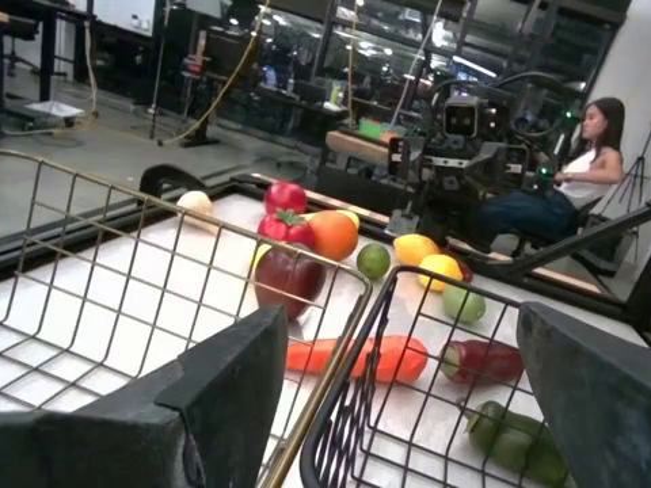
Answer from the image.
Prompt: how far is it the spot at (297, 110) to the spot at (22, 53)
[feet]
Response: 8.9 ft

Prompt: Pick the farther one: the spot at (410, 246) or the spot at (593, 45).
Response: the spot at (593, 45)

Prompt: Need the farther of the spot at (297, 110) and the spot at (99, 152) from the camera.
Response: the spot at (297, 110)

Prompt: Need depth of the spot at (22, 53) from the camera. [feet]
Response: 14.8 ft

